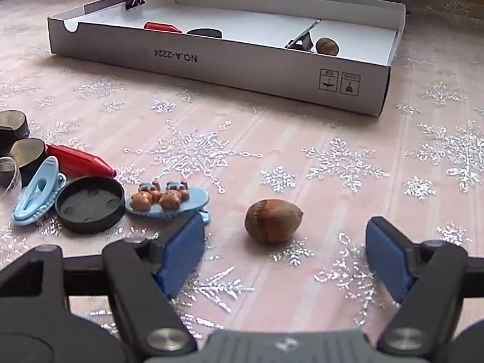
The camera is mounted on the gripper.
If the robot kept only the left half of the image, would the bear hair clip still be visible?

yes

If a scanner bar swept this photo starting at its right side, which would it pass over later, the brown nut located at <273, 220> or the bear hair clip?

the bear hair clip

